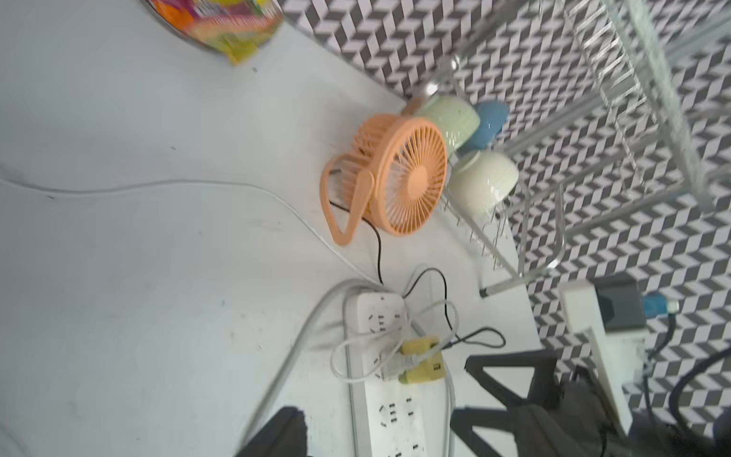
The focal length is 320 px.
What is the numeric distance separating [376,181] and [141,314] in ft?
0.726

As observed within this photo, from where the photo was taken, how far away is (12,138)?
23.0cm

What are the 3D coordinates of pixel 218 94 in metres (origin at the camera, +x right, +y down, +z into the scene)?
(-0.157, -0.136, 0.351)

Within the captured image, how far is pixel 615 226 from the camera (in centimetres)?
72.1

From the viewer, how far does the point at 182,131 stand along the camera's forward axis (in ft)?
1.020

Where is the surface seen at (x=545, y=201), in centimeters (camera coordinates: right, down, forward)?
(44.5, -6.3, 75.7)

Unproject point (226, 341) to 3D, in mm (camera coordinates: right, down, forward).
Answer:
(-117, 90, 277)

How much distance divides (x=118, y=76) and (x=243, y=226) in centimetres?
16.0

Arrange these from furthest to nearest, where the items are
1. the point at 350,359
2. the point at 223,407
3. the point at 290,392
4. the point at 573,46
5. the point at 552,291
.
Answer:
the point at 552,291 > the point at 573,46 > the point at 350,359 > the point at 290,392 > the point at 223,407

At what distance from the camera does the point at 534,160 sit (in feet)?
2.609

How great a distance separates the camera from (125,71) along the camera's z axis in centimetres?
29.4

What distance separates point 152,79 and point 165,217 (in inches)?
5.13

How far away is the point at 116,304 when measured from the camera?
0.236m

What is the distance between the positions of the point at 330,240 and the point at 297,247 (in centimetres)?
4.8

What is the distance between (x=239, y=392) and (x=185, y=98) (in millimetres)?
264

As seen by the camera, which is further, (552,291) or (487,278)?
(552,291)

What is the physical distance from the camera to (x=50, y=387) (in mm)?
203

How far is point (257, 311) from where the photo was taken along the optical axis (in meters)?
0.303

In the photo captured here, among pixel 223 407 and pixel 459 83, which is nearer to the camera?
pixel 223 407

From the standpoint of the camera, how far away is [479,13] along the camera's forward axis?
1.614ft

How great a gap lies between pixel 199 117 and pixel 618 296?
1.260 feet

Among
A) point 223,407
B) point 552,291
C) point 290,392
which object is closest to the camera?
point 223,407

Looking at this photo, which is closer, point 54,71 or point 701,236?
point 54,71
